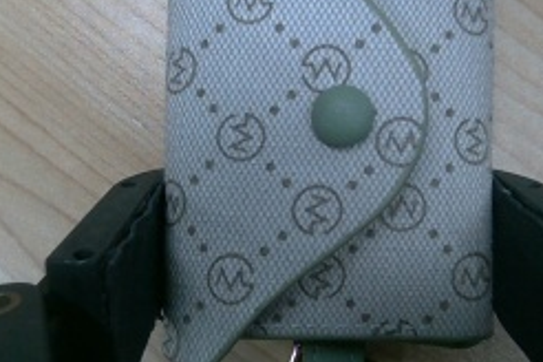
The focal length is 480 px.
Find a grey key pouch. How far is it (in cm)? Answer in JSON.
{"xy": [329, 126], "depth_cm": 6.8}
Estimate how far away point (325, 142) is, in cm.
7.0
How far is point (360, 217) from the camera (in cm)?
7.0
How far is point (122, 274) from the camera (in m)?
0.067
